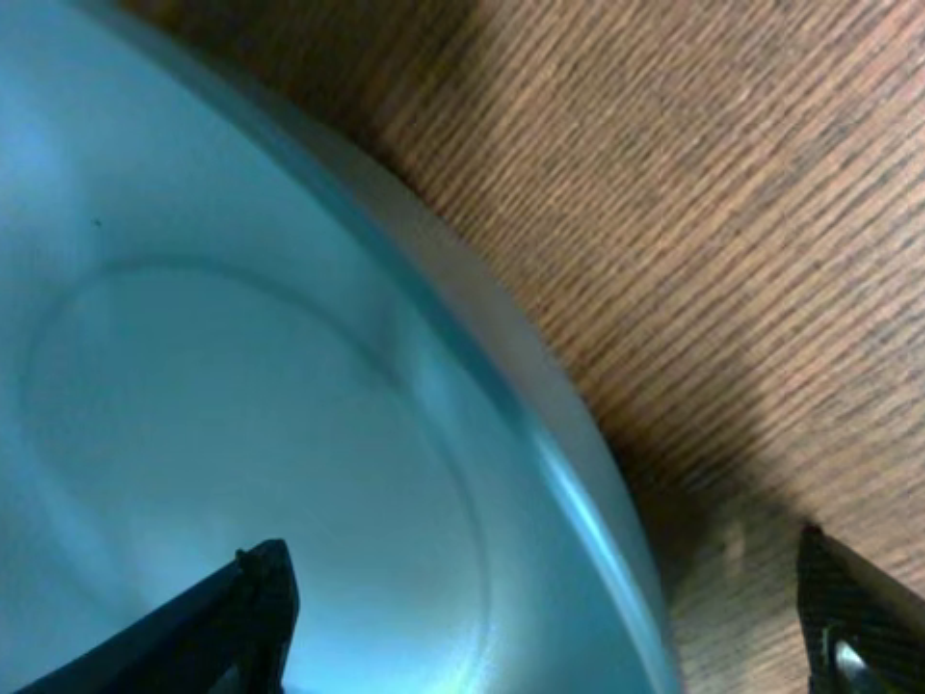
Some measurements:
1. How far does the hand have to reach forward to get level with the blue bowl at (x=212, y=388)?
roughly 3.5 centimeters
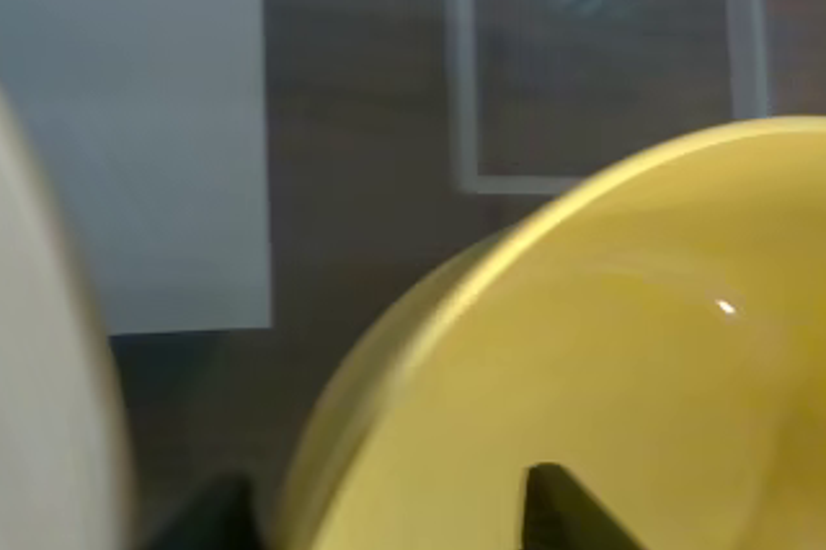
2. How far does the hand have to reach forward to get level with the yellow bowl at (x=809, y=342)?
roughly 3.4 centimeters
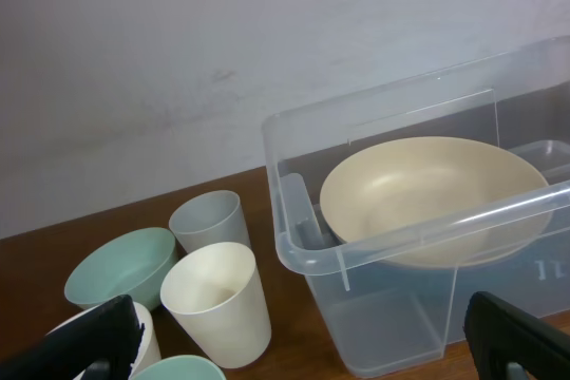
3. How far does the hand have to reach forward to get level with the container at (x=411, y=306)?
roughly 9.3 centimeters
